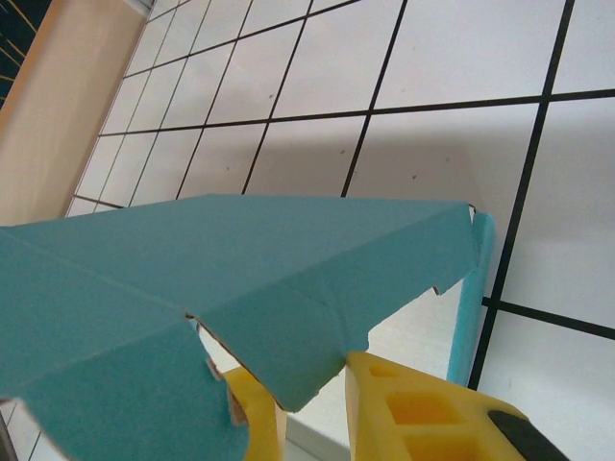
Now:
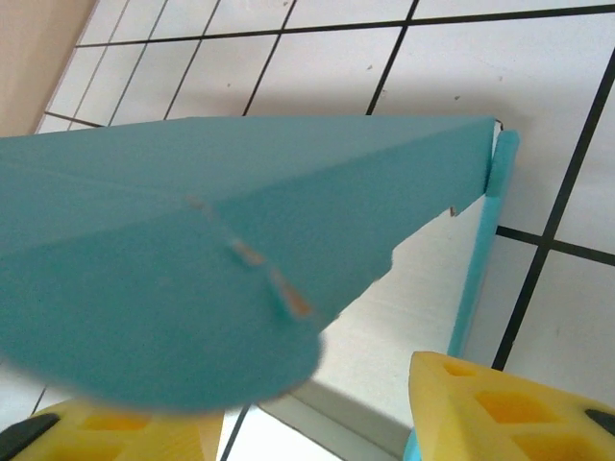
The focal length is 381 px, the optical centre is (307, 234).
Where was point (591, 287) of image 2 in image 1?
[532, 342]
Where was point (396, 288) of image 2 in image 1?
[376, 349]
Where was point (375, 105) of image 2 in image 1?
[348, 186]
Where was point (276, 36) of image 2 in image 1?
[265, 125]
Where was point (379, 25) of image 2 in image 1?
[347, 114]
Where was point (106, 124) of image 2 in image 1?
[127, 204]
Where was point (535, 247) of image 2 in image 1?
[486, 308]
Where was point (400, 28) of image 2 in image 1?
[364, 116]
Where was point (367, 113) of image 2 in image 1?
[342, 195]
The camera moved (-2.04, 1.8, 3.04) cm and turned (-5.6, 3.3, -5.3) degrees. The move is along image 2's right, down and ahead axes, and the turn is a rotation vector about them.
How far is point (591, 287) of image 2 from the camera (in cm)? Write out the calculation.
Match in image 1: (532, 342)
Lens distortion: small
Without the rotation = (532, 342) rotated by (5.6, -3.3, 5.3) degrees = (490, 318)
Shift in x = 490 - 591 = -101 px
Pixels from centre = 490 - 307 = 183 px
Depth = (focal length * move right - pixels from centre * move ahead) / shift = (381 * (-2.04) - 183 * 3.04) / (-101) = (-777.24 - 556.32) / (-101) = -1333.56 / (-101) = 13.2 cm
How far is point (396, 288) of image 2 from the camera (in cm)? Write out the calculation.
Match in image 1: (376, 349)
Lens distortion: small
Without the rotation = (376, 349) rotated by (5.6, -3.3, 5.3) degrees = (343, 313)
Shift in x = 343 - 396 = -53 px
Pixels from centre = 343 - 307 = 36 px
Depth = (focal length * move right - pixels from centre * move ahead) / shift = (381 * (-2.04) - 36 * 3.04) / (-53) = (-777.24 - 109.44) / (-53) = -886.68 / (-53) = 16.7 cm
